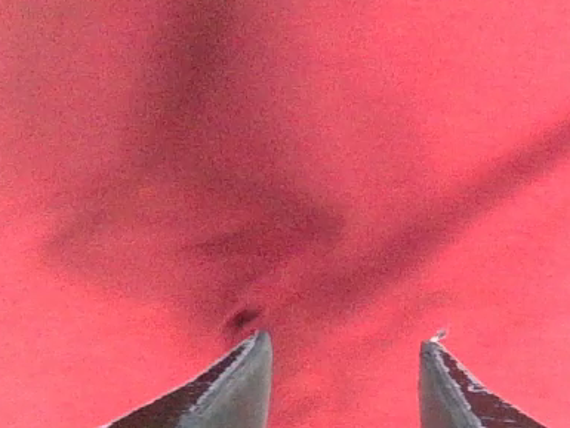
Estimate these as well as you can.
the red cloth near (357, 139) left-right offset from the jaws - 2 mm right
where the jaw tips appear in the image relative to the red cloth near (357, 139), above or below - below
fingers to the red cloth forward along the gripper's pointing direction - 70 mm
